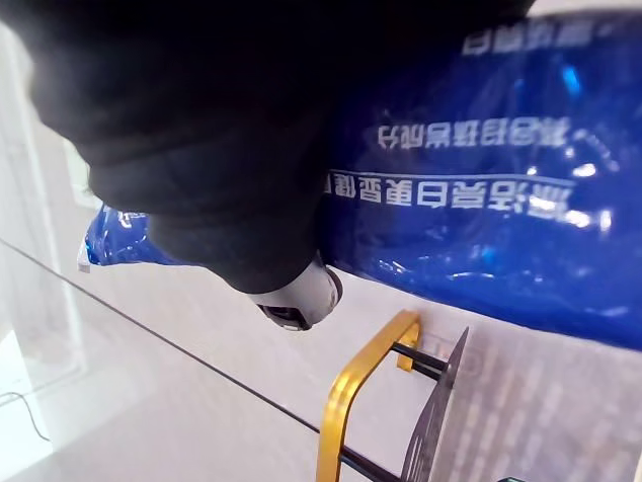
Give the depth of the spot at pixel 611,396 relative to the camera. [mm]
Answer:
181 mm.
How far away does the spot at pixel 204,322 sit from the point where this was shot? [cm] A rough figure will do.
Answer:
41 cm.
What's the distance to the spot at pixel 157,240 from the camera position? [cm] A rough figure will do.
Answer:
7 cm.
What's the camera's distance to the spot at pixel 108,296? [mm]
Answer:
569 mm.
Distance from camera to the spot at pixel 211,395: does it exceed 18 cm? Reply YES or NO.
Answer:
YES.
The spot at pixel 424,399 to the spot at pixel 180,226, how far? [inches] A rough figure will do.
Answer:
10 in.
